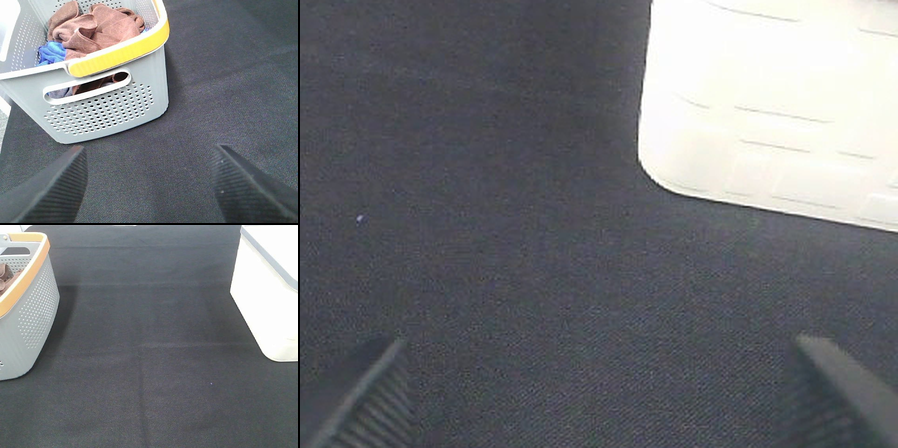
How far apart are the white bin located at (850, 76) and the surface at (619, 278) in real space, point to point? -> About 156 mm.
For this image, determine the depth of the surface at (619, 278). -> I'd say 421 mm.
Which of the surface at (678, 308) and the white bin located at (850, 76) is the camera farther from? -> The surface at (678, 308) is more distant.
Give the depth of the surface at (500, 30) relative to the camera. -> It's 527 mm away.
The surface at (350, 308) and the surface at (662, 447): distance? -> Straight line: 166 mm.
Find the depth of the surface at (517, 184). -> The depth is 451 mm.
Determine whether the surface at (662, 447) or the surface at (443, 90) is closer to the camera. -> Should be the surface at (662, 447).
